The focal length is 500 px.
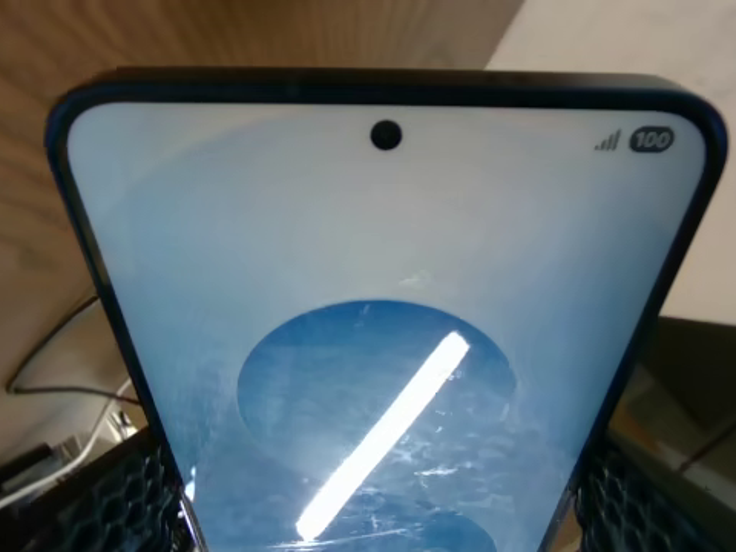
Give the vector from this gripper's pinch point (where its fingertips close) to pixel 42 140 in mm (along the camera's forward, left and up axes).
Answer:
(52, 96, 74)

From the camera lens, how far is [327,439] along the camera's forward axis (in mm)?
82

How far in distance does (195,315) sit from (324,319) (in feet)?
0.058

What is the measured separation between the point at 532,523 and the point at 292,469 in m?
0.048

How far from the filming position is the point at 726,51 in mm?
292

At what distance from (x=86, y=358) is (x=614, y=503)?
0.433m

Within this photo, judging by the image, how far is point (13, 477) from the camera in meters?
0.596

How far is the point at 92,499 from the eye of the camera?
0.227ft

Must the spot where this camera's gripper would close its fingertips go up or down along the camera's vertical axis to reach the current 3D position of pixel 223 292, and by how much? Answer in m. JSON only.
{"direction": "up", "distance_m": 0.032}

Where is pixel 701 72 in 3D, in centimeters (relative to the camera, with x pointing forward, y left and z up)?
(31.6, -21.3, 13.0)

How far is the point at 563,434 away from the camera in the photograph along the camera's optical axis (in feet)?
0.261

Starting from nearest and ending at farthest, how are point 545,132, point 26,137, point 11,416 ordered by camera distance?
1. point 545,132
2. point 26,137
3. point 11,416

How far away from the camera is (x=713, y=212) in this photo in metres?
0.401

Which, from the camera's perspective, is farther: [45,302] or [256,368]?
[45,302]

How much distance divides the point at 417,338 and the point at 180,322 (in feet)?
0.109

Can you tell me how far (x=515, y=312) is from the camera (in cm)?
6.7

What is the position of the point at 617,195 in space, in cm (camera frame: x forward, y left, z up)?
(5.8, -2.9, 0.9)

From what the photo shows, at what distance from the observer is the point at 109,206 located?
0.060 m

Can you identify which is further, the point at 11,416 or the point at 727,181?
the point at 11,416

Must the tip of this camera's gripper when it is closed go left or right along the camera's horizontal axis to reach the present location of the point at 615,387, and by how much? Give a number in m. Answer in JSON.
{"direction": "right", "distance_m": 0.038}

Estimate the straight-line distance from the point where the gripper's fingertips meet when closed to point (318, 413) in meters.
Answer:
0.022

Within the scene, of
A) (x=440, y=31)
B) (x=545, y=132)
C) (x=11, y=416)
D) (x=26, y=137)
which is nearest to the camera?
(x=545, y=132)

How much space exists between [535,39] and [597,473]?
44.1cm

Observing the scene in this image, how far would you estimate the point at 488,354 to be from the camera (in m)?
0.071

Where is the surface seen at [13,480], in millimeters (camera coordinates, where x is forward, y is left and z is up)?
(595, 430, -248)

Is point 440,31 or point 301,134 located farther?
point 440,31

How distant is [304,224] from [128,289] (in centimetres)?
2.7
